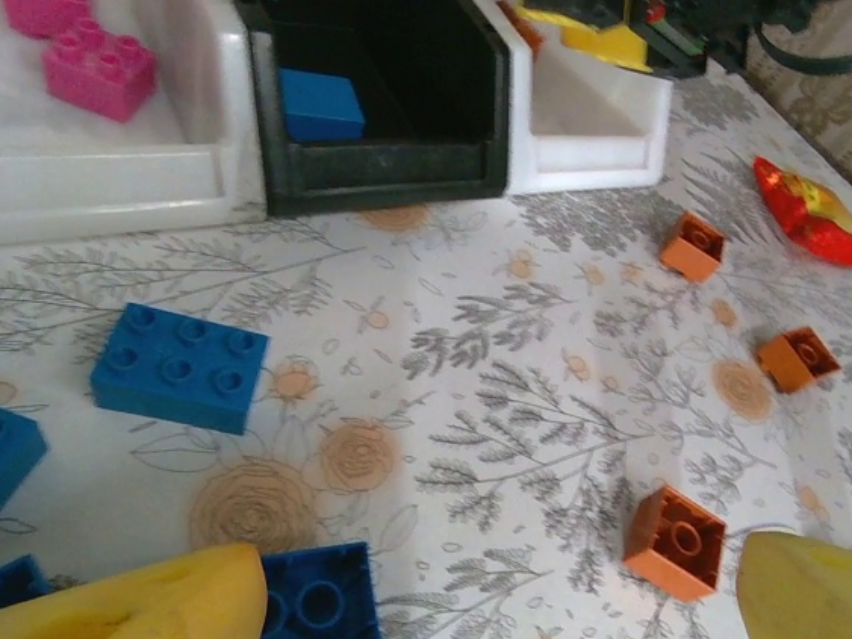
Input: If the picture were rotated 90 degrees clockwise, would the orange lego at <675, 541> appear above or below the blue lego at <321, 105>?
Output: Below
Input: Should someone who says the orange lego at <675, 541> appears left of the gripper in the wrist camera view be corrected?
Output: Yes
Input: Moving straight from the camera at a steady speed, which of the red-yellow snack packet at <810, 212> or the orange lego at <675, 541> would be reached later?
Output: The red-yellow snack packet
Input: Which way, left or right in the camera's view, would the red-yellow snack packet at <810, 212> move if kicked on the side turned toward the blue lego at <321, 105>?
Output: Right
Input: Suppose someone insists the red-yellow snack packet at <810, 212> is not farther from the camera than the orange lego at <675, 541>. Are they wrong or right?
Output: Wrong
